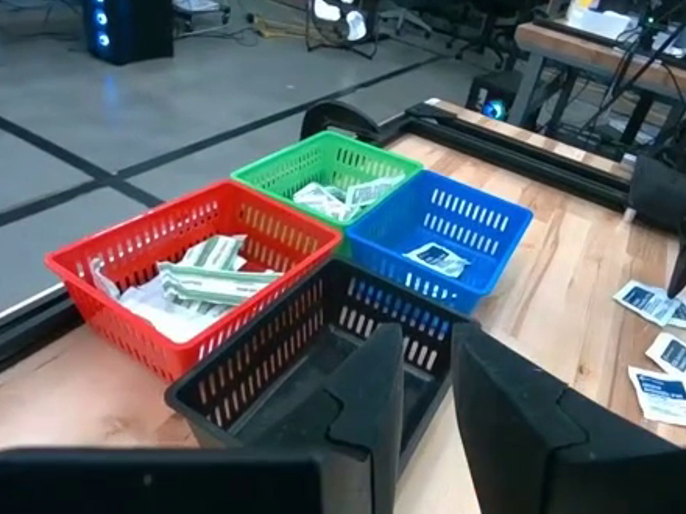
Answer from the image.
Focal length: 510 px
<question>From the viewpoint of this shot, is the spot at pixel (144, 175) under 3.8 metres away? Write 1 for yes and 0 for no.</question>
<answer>1</answer>
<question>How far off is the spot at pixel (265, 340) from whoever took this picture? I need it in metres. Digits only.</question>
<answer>0.295</answer>
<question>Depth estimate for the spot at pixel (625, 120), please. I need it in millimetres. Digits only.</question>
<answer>2863</answer>
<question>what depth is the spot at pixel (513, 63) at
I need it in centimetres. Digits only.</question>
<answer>400.4</answer>
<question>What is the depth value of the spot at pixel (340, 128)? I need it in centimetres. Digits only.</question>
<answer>62.0</answer>
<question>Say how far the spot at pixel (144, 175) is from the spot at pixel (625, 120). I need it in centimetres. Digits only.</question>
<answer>263.6</answer>
